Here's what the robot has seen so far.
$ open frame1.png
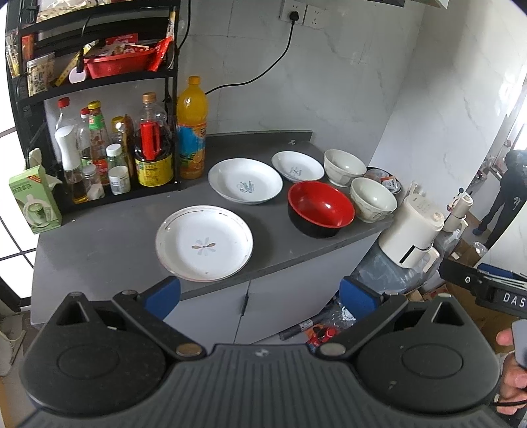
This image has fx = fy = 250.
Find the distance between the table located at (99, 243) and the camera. From the viewpoint of this photo, the table located at (99, 243) is 17.9 inches away.
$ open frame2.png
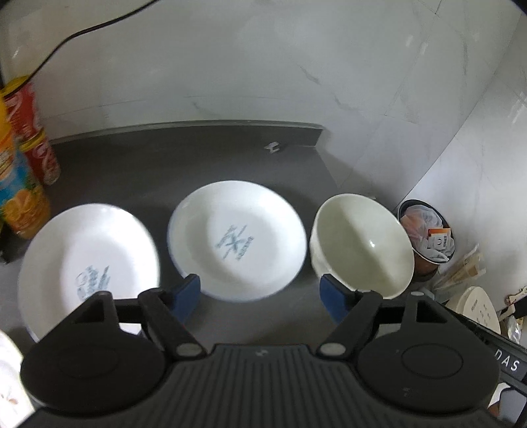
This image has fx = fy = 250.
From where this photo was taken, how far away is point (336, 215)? Measured from the camera, point (336, 215) is 13.2 inches away.
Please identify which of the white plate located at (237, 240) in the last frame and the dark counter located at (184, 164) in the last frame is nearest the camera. Comparing the white plate located at (237, 240) in the last frame and the dark counter located at (184, 164) in the last frame, the smaller distance from the camera belongs to the white plate.
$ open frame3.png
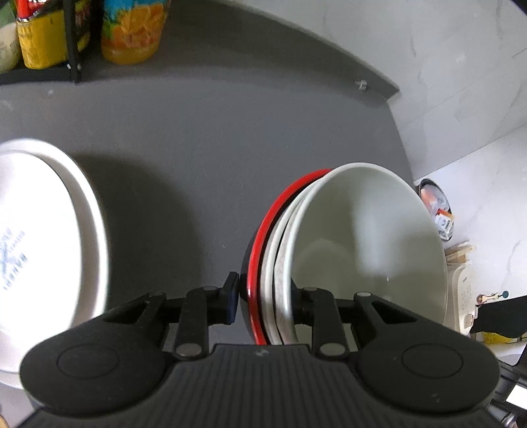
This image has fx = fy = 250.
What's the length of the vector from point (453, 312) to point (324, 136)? The estimated distance from point (324, 136) to point (453, 312) is 20.4 inches.
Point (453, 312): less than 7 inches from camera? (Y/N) N.
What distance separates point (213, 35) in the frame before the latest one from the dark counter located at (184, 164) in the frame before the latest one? The straight-line distance between point (213, 35) in the frame before the latest one and the dark counter located at (184, 164) in the frame before the latest one is 8.7 inches.
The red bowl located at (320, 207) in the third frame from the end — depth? Seen from the camera, the red bowl located at (320, 207) in the third frame from the end lies at a depth of 25.2 inches.
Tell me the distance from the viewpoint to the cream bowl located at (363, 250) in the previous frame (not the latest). The cream bowl located at (363, 250) in the previous frame (not the latest) appears at a camera distance of 14.3 inches.
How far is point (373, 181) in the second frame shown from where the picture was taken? The z-distance from the camera to point (373, 181) in the second frame shown is 28.6 inches.
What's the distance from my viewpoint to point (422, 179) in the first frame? The estimated depth of point (422, 179) in the first frame from the camera is 43.4 inches.
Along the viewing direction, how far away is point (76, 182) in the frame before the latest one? The distance between the camera and point (76, 182) in the frame before the latest one comes out to 12.8 inches.
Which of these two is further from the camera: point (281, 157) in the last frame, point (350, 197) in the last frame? Between point (281, 157) in the last frame and point (350, 197) in the last frame, the more distant from the lens is point (281, 157) in the last frame.
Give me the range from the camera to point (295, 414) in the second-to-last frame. Measured from the camera, point (295, 414) in the second-to-last frame is 1.5 inches away.
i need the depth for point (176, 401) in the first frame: Point (176, 401) in the first frame lies at roughly 1.5 inches from the camera.
